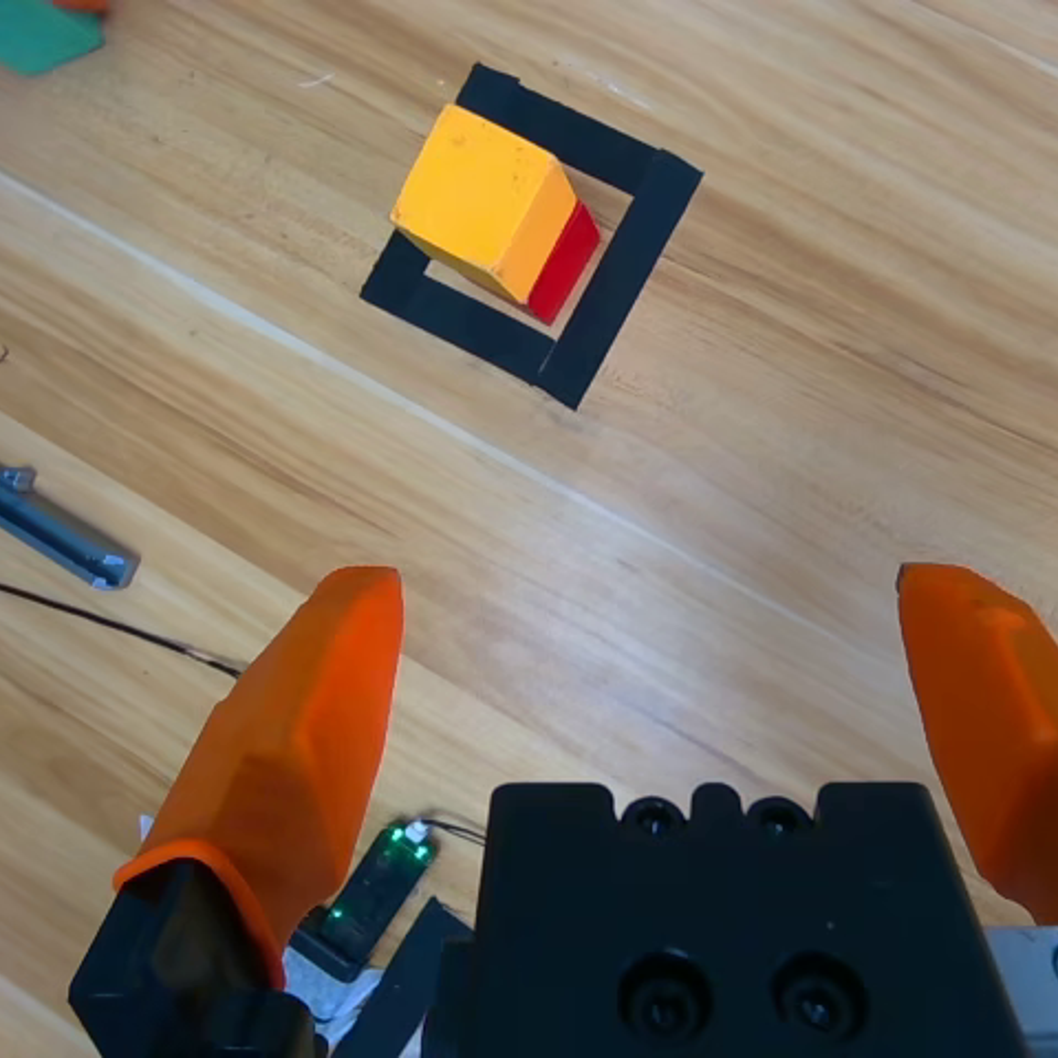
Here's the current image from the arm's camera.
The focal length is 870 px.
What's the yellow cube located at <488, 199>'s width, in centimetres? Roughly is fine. 5
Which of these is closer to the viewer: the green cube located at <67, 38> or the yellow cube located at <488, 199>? yellow cube
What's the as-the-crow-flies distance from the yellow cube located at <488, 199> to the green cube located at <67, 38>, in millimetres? 239
